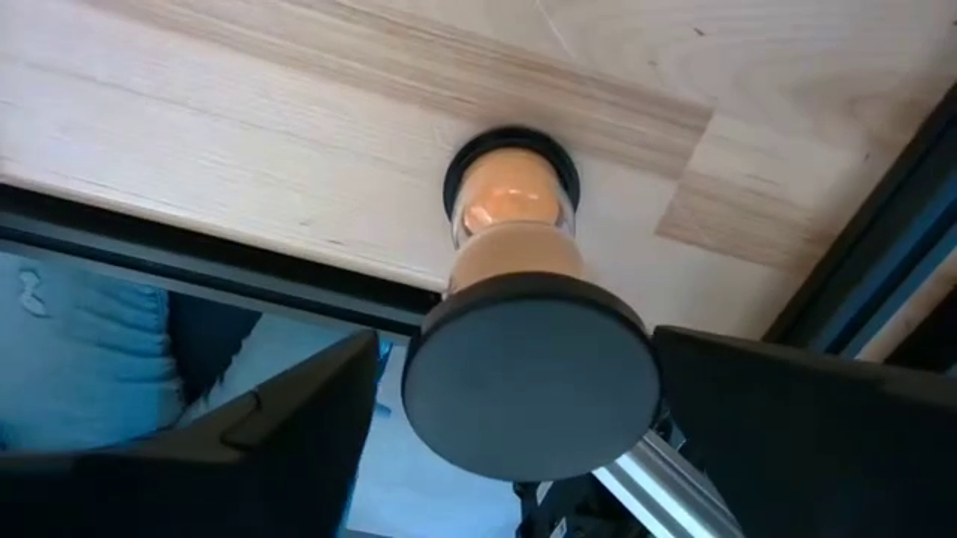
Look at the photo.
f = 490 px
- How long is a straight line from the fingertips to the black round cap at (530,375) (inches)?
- 1.1 inches.
